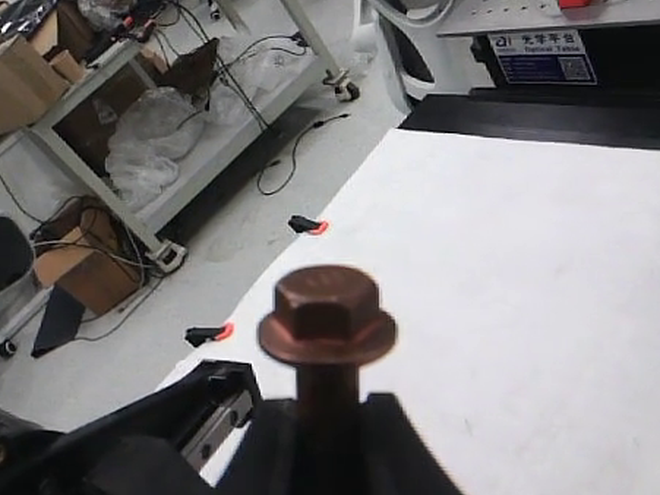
- the copper bolt seen at x=327, y=340 ↔ the point at x=233, y=123 distance (centimetres): 253
- the point at x=460, y=358 ↔ the point at x=38, y=68 distance (centimetres): 194
- the point at x=82, y=10 ↔ the point at x=574, y=134 distance (centimetres): 197
